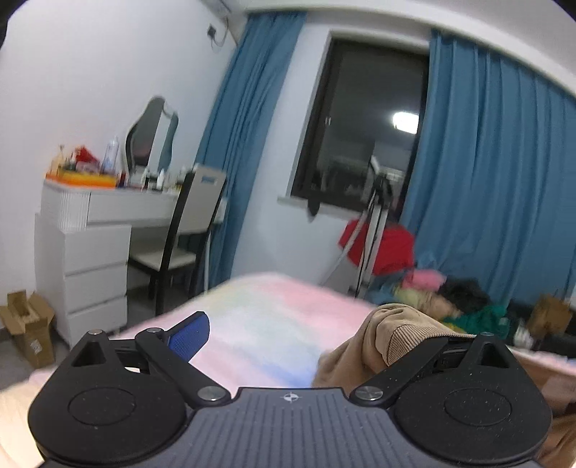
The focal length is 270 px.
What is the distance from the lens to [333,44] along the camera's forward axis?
65.15 inches

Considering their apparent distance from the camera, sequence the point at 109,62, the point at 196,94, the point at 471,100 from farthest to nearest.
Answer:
the point at 196,94 → the point at 471,100 → the point at 109,62

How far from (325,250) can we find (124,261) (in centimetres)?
119.8

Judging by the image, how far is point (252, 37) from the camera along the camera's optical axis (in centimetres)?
157.9

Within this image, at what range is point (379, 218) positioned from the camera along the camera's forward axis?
3.753 ft

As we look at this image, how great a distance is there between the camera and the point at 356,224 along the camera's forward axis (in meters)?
1.38

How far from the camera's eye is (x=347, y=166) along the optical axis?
178.5 cm

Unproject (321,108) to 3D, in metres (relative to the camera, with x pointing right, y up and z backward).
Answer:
(0.216, 1.026, -1.761)

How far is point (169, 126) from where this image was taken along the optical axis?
1415 mm

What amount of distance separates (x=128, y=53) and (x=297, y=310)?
145.8cm

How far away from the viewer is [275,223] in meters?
1.83

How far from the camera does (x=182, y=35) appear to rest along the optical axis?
115.9cm

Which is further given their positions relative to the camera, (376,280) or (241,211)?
(241,211)

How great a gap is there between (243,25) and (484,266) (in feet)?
8.36

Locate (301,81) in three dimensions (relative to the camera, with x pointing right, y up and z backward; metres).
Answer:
(0.069, 1.215, -1.668)

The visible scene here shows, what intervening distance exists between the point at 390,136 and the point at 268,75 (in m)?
0.96

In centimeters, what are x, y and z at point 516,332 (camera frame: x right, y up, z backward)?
(117.1, -43.1, -98.3)

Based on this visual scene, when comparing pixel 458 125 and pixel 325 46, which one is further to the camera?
pixel 325 46

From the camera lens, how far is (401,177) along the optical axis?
166.5 cm

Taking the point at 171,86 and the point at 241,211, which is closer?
the point at 171,86

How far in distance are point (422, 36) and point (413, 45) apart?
11.8 centimetres

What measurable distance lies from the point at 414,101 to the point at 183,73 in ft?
5.20

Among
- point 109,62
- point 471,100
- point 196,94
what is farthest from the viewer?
point 196,94
